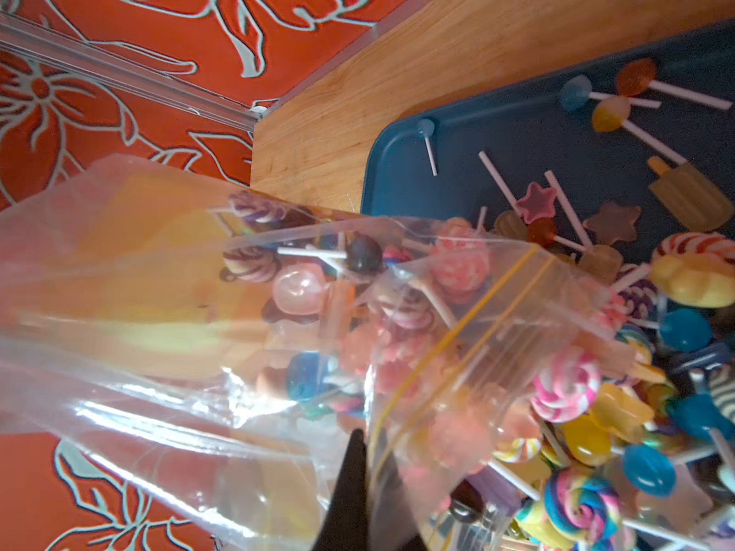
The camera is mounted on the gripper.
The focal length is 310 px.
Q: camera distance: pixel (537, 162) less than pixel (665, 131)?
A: no
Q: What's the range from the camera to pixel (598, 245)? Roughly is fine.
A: 15cm
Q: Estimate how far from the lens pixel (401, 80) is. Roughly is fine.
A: 27cm
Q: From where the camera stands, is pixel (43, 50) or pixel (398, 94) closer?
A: pixel (398, 94)
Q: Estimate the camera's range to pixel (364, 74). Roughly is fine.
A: 31cm
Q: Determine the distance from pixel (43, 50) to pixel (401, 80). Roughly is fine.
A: 52cm
